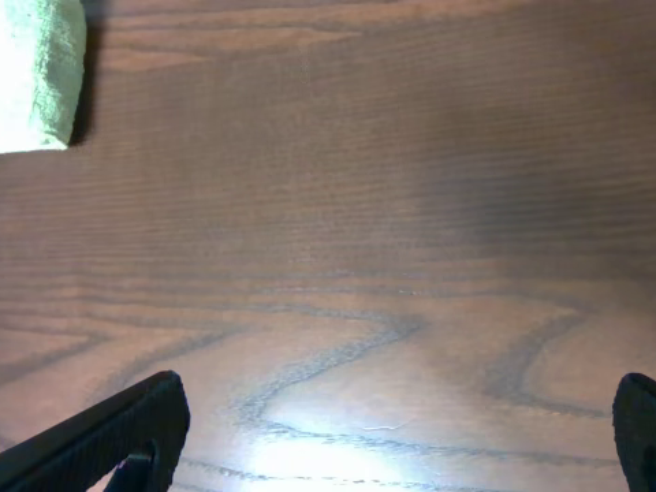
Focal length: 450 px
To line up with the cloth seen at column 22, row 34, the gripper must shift left.
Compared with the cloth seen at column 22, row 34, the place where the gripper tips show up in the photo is lower.
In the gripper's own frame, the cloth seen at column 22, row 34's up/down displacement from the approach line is 3.0 in up.
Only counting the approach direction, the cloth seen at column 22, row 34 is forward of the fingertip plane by 8.8 in.
